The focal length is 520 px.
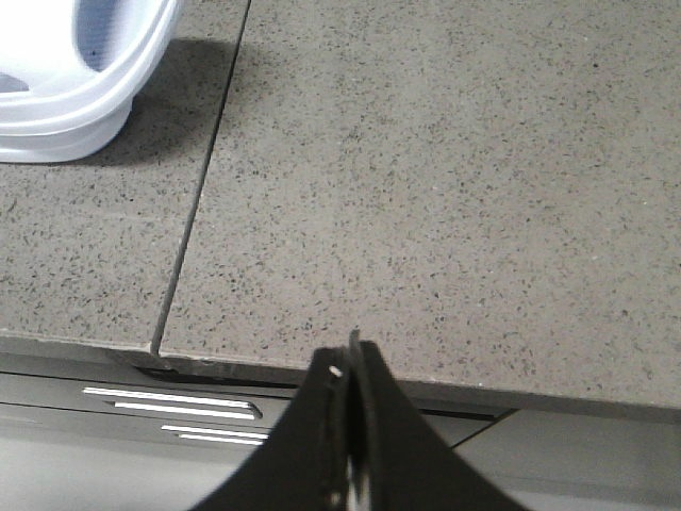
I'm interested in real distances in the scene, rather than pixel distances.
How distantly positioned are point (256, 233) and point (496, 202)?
13.6 centimetres

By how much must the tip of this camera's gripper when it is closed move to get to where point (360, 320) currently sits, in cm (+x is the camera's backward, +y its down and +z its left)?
(-14.9, 0.8, -0.9)

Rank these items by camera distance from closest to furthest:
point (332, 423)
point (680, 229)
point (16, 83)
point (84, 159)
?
point (332, 423) → point (16, 83) → point (680, 229) → point (84, 159)

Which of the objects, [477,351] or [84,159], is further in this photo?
[84,159]

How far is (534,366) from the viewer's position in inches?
10.01

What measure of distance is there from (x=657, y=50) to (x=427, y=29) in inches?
6.01

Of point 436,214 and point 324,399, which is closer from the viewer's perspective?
point 324,399

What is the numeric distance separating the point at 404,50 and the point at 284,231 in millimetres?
157

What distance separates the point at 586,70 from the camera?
343 millimetres

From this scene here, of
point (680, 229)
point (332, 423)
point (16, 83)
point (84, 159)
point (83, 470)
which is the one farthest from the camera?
point (83, 470)

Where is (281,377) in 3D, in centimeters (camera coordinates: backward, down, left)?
(-26.9, 6.9, 2.9)

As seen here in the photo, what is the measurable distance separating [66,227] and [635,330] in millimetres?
304

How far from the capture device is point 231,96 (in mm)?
336

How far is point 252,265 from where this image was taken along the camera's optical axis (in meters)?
0.281

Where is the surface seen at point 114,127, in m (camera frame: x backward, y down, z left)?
(-0.308, -0.068, 0.130)

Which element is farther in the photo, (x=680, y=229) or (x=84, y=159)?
(x=84, y=159)

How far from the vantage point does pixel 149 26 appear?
251mm

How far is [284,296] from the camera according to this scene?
0.894 ft

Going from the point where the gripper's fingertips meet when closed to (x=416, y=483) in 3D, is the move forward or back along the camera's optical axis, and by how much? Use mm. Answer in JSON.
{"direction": "back", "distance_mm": 51}

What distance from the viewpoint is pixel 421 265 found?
0.918ft

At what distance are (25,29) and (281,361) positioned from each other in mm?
196

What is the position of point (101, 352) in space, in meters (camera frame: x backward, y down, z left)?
(-0.268, 0.056, 0.119)

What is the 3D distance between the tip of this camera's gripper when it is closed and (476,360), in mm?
156

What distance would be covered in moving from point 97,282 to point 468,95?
0.246m

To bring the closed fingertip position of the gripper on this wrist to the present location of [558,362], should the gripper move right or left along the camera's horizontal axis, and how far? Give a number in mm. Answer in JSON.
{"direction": "right", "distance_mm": 104}

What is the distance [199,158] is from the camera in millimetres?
314

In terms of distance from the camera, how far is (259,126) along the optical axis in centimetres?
32.4
